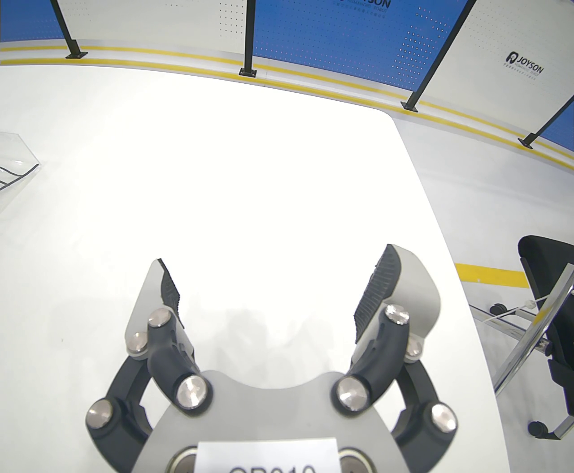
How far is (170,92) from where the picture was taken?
1.139 feet

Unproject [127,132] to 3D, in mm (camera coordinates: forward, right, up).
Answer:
(283, -198, 145)

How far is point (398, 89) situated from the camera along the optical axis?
1829 mm

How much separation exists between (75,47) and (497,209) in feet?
10.84

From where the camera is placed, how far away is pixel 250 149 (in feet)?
0.97

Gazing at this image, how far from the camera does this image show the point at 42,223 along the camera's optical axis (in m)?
0.20

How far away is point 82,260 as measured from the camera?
187 mm

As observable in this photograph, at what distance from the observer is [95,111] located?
0.30 meters

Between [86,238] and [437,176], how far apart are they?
186.0 centimetres

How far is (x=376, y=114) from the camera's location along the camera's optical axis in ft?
1.32

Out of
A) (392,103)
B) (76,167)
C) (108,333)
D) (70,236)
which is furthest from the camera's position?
(392,103)

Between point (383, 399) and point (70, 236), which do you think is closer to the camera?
point (383, 399)

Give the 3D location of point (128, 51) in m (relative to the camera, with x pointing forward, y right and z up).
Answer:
(1.559, -1.135, 1.473)

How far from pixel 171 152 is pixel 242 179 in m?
0.10

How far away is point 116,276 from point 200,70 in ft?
6.51

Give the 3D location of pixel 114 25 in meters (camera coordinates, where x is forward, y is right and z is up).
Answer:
(1.374, -1.129, 1.526)

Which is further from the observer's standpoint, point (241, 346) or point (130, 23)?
point (130, 23)

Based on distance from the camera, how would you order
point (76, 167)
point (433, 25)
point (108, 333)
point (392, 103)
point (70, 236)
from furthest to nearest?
point (392, 103)
point (433, 25)
point (76, 167)
point (70, 236)
point (108, 333)

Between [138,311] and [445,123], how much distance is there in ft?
8.78

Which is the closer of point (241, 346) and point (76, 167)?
point (241, 346)

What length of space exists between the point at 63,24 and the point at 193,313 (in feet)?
8.13

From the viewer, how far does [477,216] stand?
4.304 ft

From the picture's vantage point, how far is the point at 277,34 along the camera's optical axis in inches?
58.89
